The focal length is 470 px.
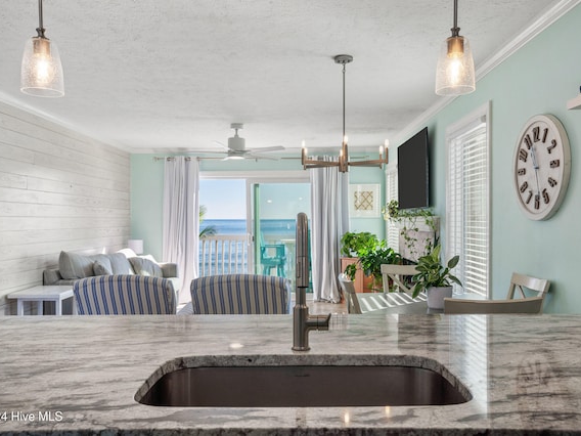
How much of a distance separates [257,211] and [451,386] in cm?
684

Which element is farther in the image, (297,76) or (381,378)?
(297,76)

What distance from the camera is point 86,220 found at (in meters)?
6.07

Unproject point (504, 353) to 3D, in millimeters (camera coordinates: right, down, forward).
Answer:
(533, 337, 1170)

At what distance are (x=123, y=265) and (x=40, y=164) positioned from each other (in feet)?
5.54

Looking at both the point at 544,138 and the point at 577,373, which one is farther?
the point at 544,138

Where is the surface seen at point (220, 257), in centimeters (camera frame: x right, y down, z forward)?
(-118, 66, 798)

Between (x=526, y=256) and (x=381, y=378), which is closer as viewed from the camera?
(x=381, y=378)

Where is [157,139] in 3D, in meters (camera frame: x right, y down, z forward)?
(-1.91, -1.12, 6.80)

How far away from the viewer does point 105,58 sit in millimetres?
3443

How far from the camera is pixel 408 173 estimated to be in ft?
18.5

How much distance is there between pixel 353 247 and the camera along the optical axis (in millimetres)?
7080

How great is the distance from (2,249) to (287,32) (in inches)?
131

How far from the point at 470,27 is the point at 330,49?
2.96ft

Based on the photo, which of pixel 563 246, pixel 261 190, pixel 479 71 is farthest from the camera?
pixel 261 190

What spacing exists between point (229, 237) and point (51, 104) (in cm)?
371

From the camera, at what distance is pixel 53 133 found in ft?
17.5

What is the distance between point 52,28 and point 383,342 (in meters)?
2.77

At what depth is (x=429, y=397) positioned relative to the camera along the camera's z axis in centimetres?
114

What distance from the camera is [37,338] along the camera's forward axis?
1380 mm

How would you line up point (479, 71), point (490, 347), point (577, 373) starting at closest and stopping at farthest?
point (577, 373)
point (490, 347)
point (479, 71)

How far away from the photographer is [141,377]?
1.02 m

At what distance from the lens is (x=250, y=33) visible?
2.98 m
